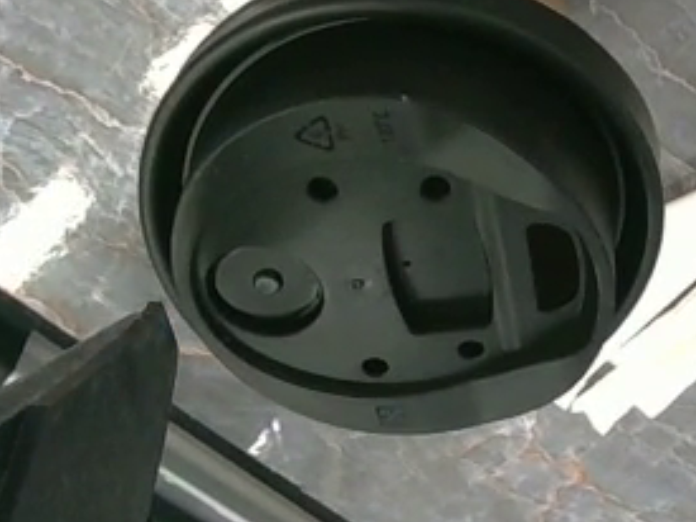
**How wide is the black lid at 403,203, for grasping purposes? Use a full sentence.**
The estimated width of the black lid at 403,203 is 7.7 cm.

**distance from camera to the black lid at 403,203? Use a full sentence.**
The distance from the camera to the black lid at 403,203 comes out to 14.9 cm.

